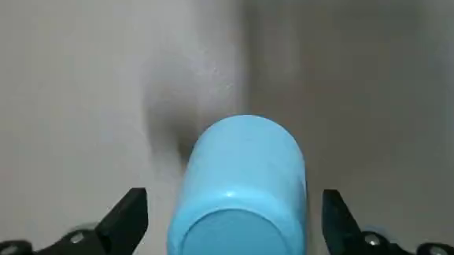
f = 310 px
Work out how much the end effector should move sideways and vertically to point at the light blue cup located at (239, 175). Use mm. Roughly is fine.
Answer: right 3 mm / up 23 mm
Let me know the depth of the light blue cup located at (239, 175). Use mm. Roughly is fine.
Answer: 122 mm
